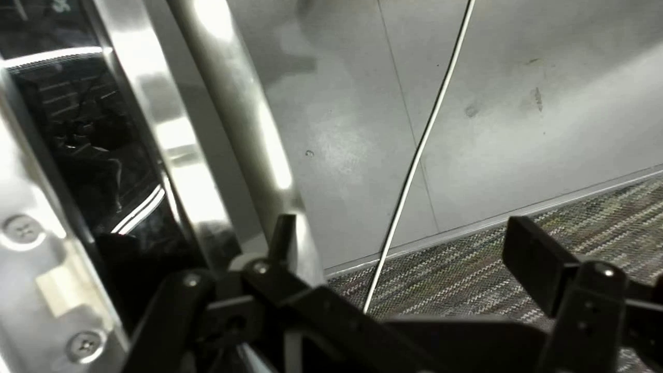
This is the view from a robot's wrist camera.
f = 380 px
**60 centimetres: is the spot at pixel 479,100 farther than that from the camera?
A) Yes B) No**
A)

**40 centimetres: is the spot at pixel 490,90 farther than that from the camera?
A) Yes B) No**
A)

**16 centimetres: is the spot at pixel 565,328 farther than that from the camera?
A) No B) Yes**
A)

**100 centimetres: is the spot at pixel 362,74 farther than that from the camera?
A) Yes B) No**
B)

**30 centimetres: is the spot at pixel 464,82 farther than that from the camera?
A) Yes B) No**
A)

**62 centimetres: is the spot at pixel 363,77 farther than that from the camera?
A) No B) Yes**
B)

